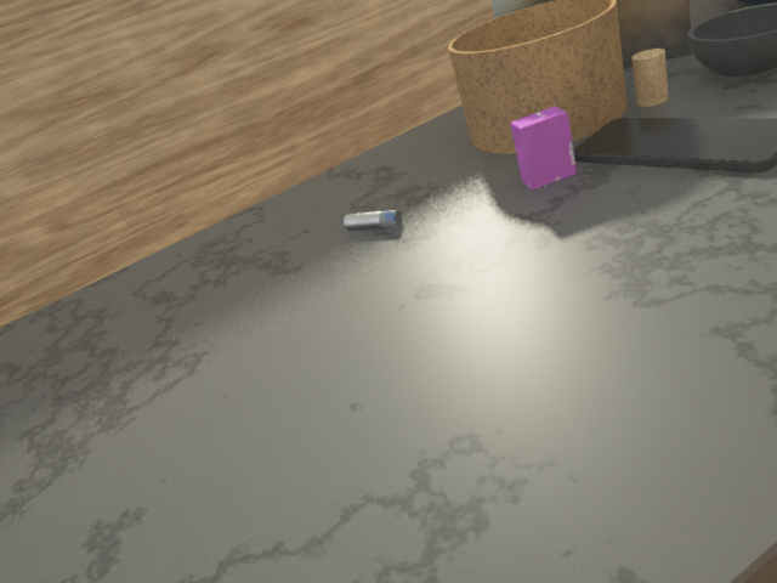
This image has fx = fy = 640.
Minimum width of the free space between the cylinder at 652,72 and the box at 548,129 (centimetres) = 12.7 centimetres
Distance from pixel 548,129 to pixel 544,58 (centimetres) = 8.3 centimetres
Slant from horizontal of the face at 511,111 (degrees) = 89°
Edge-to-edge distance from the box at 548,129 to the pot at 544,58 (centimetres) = 4.8 centimetres
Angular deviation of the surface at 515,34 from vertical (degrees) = 0°
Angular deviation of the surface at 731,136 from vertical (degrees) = 90°
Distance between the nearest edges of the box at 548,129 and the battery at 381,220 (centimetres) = 10.5 centimetres
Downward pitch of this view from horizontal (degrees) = 30°
